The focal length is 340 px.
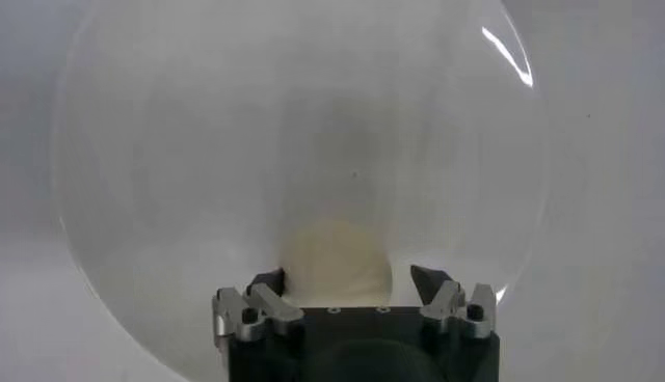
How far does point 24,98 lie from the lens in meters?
0.189

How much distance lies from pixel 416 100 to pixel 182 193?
0.165 metres

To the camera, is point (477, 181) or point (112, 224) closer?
point (112, 224)

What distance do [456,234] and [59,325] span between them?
0.856 feet

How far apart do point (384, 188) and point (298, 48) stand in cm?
10.7

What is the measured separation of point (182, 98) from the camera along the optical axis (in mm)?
202

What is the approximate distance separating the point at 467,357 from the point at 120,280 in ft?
0.625

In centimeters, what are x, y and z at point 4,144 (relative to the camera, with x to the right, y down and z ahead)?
(-18.4, -2.9, 18.9)

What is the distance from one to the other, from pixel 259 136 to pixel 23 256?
151 mm

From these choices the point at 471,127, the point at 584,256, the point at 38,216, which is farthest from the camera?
the point at 584,256

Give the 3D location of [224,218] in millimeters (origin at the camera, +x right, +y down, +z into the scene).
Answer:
(-69, 13, 214)

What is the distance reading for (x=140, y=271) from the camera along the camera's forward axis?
7.98 inches

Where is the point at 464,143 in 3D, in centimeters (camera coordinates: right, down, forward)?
(9.3, -3.8, 24.4)

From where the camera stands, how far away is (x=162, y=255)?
0.206m

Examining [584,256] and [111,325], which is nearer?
[111,325]

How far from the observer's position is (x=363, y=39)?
0.223 metres

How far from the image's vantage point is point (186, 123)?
0.204 metres

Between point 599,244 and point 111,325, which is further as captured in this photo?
point 599,244

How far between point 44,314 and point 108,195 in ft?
0.262

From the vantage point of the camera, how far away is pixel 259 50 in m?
0.210

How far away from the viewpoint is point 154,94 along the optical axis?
0.198 metres

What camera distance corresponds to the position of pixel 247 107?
213 mm

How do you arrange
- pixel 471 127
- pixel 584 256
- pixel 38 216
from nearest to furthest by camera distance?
pixel 38 216 → pixel 471 127 → pixel 584 256
